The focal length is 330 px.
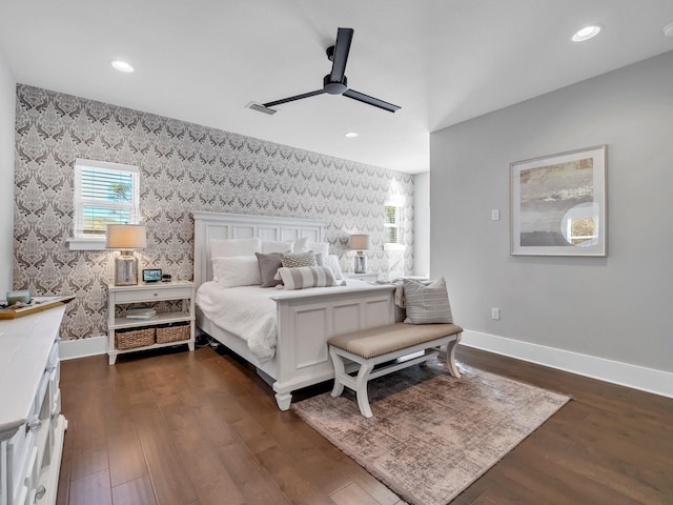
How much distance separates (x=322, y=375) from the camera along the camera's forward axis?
245cm

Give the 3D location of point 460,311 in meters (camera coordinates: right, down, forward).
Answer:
(1.46, 0.70, 3.88)

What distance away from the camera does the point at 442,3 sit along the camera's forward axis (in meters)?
2.01

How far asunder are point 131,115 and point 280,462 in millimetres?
3685

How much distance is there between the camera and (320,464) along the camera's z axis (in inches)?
66.5

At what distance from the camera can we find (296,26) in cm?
223

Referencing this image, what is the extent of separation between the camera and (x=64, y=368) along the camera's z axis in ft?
9.80

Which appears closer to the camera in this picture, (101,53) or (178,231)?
(101,53)

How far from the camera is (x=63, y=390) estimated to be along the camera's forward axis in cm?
254

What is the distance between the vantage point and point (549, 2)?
6.52 ft

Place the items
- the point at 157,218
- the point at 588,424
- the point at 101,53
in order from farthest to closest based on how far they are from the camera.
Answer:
the point at 157,218 > the point at 101,53 > the point at 588,424

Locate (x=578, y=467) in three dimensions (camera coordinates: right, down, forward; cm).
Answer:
(122, 108, 166)

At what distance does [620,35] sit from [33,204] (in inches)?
195

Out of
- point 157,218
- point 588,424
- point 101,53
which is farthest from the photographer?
point 157,218

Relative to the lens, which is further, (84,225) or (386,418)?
(84,225)

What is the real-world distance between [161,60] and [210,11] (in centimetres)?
79

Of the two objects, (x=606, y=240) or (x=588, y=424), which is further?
(x=606, y=240)

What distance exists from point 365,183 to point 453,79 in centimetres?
292

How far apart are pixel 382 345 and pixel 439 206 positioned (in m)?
2.46

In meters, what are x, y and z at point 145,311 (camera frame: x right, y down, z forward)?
(-1.96, 0.61, 3.38)

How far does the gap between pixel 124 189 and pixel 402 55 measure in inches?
122

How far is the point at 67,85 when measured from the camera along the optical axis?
3025mm

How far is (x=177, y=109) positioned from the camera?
3.54 m
